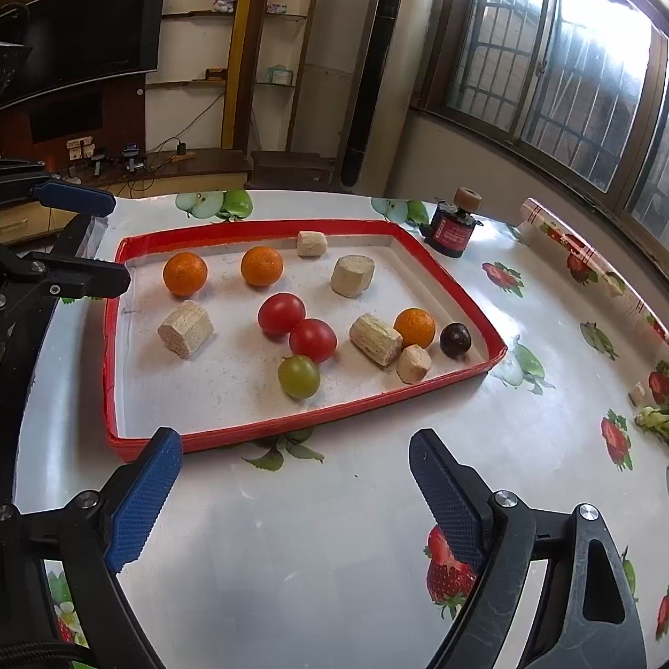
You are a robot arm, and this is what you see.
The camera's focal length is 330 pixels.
How wide is the green grape seen at column 298, row 375, so I know how far to open the claw, in meters?
around 0.025 metres
The beige bread chunk seen at column 370, row 334 width, in meters?
around 0.026 metres
What's the depth of the beige sugarcane chunk seen at column 310, row 243 in this frame, in meters?
around 0.312 metres
Sanity check: how long is the beige bread chunk seen at column 370, row 334 really, in meters?
around 0.040 metres
How far away does the beige bread chunk seen at column 370, row 334 sit from the point where this was shot, in meters?
around 0.233 metres
